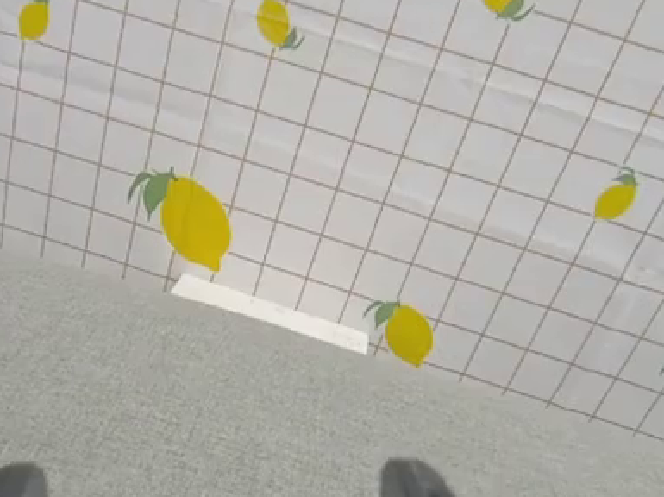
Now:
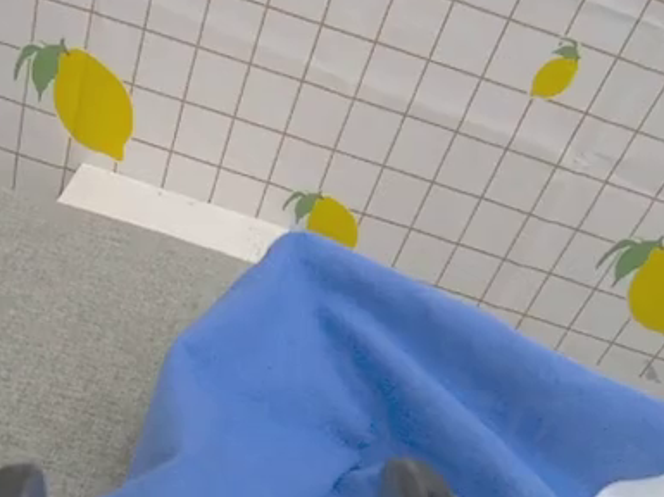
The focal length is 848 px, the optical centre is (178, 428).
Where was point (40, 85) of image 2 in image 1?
[150, 206]
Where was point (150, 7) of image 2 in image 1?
[250, 142]
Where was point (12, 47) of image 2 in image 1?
[128, 174]
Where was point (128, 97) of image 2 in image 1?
[227, 217]
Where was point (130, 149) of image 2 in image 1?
[226, 262]
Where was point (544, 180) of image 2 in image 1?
[607, 292]
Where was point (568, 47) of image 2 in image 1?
[626, 175]
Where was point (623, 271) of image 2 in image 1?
out of view
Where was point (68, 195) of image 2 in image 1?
[171, 301]
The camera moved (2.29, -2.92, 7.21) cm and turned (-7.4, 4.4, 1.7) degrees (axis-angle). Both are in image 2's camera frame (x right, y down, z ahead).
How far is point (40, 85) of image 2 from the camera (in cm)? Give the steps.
Match in image 1: (150, 206)
Lens distortion: small
Corrected for the turn = (150, 206) rotated by (7.4, -4.4, -1.7) degrees = (73, 84)
Parallax in x = 73 - 40 = 33 px
Pixels from centre = 73 - 178 = -105 px
Depth = (focal length * move right - pixels from centre * move ahead) / parallax = (848 * 2.29 - (-105) * 7.21) / 33 = (1941.92 - (-757.05)) / 33 = 2698.97 / 33 = 81.8 cm
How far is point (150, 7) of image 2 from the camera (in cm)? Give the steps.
Match in image 1: (250, 142)
Lens distortion: small
Corrected for the turn = (250, 142) rotated by (7.4, -4.4, -1.7) degrees = (176, 14)
Parallax in x = 176 - 150 = 26 px
Pixels from centre = 176 - 178 = -2 px
Depth = (focal length * move right - pixels from centre * move ahead) / parallax = (848 * 2.29 - (-2) * 7.21) / 26 = (1941.92 - (-14.42)) / 26 = 1956.34 / 26 = 75.2 cm
